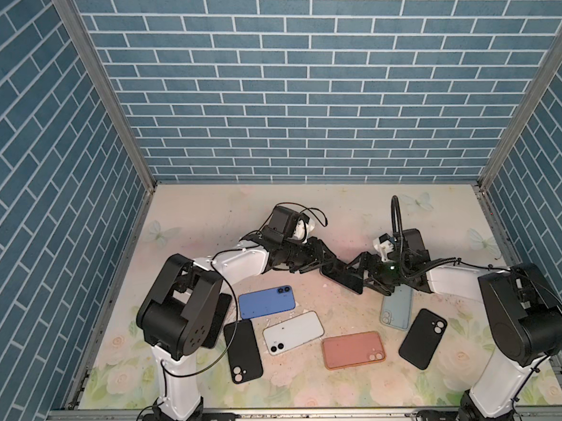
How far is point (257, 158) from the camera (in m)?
1.191
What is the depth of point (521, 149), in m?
1.073
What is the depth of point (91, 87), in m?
0.948
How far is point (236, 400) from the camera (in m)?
0.798
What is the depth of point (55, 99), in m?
0.801
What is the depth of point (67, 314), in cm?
83.6
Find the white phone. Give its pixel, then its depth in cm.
(301, 328), 90.2 cm
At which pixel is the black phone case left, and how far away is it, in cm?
(244, 353), 85.9 cm
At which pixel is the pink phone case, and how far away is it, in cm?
(348, 350), 87.1 cm
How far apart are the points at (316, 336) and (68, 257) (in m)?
0.632
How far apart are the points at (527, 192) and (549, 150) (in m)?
0.149
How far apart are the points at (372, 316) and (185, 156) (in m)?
0.792
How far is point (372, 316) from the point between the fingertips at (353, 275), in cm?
11.6
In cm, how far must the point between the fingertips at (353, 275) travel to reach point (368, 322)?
12.7
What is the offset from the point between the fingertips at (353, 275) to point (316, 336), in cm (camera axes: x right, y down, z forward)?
-10.4, 14.2, -7.3
